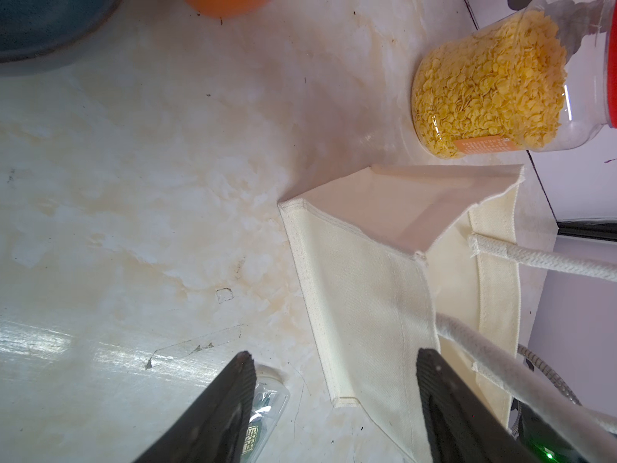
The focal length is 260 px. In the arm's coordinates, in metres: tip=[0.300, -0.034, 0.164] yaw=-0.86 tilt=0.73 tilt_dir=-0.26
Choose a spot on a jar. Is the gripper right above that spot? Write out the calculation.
Jar: pixel (557, 73)
Going straight down, the gripper lands at: (225, 276)
Offset right in the picture ~ 0.246 m
Offset up in the picture ~ 0.162 m
Picture right, in the arm's axes = (cos(yaw), sin(yaw)) = (cos(-0.86), sin(-0.86)) = (0.652, -0.758)
Picture up, in the arm's axes = (-sin(yaw), cos(yaw)) = (0.758, 0.652)
Move = offset right * picture right + offset up * picture up = 0.246 * (0.652, -0.758) + 0.162 * (0.758, 0.652) = (0.283, -0.081) m
Goal = tip + move = (0.300, -0.034) + (0.283, -0.081) = (0.583, -0.115) m
Distance to move = sqrt(0.283**2 + (-0.081)**2) = 0.294 m
Lined up (within 0.02 m)? 0.294 >= 0.02, so no
